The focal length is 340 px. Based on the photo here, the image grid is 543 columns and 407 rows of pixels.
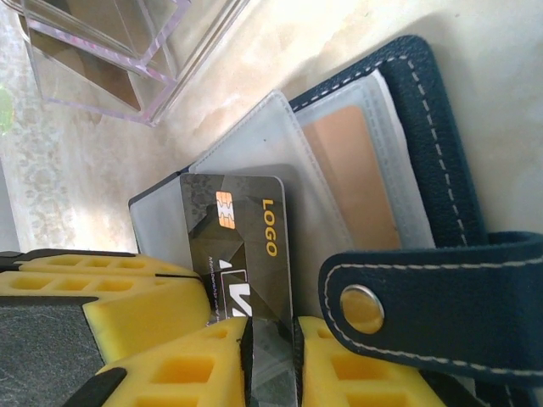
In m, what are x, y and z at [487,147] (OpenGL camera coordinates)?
(0.040, 0.011, -0.061)

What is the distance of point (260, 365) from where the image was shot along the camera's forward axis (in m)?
0.101

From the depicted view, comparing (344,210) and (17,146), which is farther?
(17,146)

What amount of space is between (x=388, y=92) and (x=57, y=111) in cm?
28.2

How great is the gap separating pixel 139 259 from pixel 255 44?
9.0 cm

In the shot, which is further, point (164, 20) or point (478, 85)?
point (164, 20)

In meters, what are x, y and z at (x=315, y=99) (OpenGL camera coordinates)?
(0.011, 0.027, -0.084)

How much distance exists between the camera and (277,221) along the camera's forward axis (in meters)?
0.086

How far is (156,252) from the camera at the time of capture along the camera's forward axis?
155 mm

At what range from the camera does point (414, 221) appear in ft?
0.232

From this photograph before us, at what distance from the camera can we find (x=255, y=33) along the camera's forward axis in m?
0.098

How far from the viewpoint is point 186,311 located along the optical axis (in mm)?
109

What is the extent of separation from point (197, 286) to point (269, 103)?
64 mm

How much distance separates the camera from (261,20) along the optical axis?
0.313 feet

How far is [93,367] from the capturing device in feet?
0.292

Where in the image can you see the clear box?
[102,59]

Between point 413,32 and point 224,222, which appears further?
point 224,222

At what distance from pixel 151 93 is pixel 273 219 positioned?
91 mm
